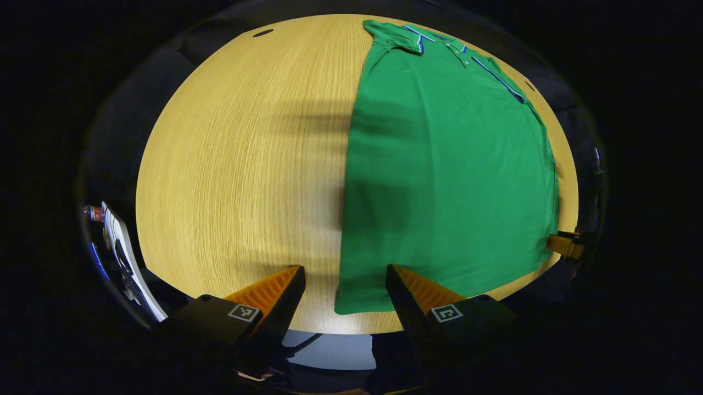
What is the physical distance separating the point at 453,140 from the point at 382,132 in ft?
0.26

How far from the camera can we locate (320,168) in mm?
145

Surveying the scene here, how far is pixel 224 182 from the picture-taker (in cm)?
14.0

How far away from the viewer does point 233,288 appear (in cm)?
13.8

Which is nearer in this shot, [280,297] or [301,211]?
[280,297]

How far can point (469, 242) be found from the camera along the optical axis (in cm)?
14.6

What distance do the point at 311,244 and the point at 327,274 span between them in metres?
0.03

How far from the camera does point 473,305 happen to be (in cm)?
6.0

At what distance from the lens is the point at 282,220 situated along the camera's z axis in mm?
143

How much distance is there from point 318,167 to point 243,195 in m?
0.08

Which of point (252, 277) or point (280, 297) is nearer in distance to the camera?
point (280, 297)

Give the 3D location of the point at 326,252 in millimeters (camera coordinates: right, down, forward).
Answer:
(-20, 50, 144)

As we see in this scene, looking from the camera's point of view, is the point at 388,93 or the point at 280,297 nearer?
the point at 280,297

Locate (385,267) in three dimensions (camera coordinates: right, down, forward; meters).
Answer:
(0.031, 0.066, 0.143)

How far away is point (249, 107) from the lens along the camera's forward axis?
142 millimetres

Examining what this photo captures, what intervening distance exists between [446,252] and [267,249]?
169 millimetres

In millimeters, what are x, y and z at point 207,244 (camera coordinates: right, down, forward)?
(-155, 52, 139)

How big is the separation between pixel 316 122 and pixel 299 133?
2.0 centimetres

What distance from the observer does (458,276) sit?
0.14m

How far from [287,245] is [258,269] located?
0.04 metres

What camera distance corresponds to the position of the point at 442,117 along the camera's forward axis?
15.1 centimetres
